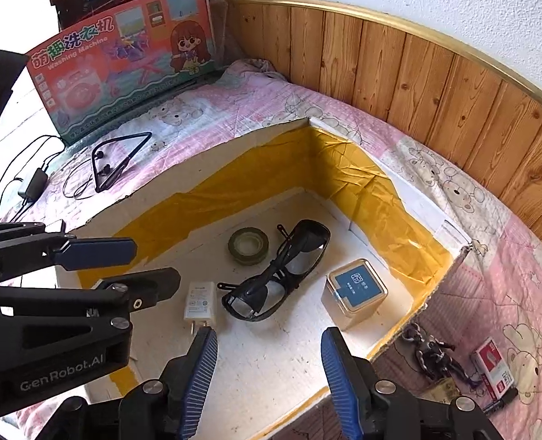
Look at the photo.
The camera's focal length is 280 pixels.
the point at (380, 36) z-depth - 413 mm
the point at (191, 44) ↔ the point at (432, 137) distance - 633 mm
point-to-point distance the point at (380, 36)–the point at (447, 421) - 565 mm
camera range to the point at (432, 137) - 460 mm
camera-to-point at (191, 44) distance - 635 mm
the point at (405, 146) to the point at (83, 351) straight line - 541 mm
